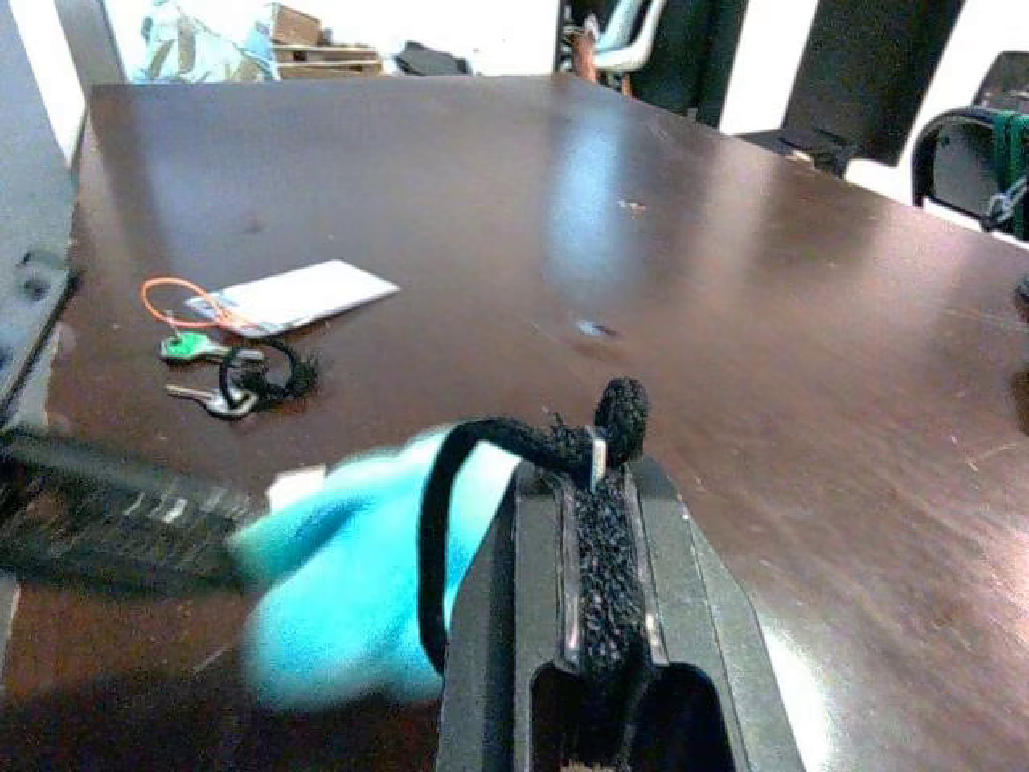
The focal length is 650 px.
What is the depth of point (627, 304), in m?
0.404
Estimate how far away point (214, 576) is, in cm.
14.6
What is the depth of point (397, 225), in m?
0.488
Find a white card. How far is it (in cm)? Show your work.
Position in the image: (277, 304)
Edge pixels: (238, 314), (378, 277)
Size in pixels = sqrt((378 - 238)^2 + (314 - 277)^2) = 145 px
True size: about 8.9 cm
Distance from the camera = focal length * true size / size in pixels = 650 * 8.9 / 145 = 39.9 cm
